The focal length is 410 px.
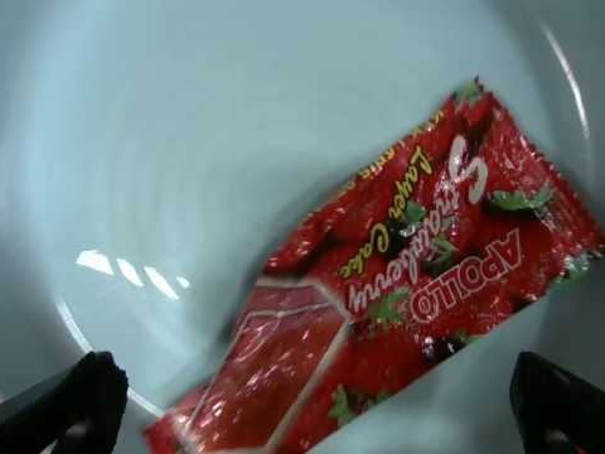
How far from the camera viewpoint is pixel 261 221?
0.122 metres

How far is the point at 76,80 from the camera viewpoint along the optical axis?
0.395 ft

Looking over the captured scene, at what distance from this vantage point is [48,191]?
0.414ft

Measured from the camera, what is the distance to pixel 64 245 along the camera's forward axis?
0.128 metres

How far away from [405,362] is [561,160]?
71mm

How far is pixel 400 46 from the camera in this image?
0.110m

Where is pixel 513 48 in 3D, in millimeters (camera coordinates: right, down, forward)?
(57, -48, 107)

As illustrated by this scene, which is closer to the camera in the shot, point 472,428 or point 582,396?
point 582,396

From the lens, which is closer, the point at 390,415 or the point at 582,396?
the point at 582,396

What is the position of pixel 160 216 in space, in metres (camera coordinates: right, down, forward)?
(-0.042, -0.003, 0.124)

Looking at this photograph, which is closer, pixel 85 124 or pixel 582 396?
pixel 582 396

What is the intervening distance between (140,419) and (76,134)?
0.089 meters

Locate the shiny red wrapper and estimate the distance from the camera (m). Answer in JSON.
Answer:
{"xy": [405, 290], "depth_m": 0.113}

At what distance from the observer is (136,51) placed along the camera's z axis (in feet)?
0.386

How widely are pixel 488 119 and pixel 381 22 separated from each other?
0.039 meters

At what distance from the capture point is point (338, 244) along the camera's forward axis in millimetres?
115

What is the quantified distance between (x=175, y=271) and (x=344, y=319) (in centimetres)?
5.3

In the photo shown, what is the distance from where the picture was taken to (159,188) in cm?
12.3
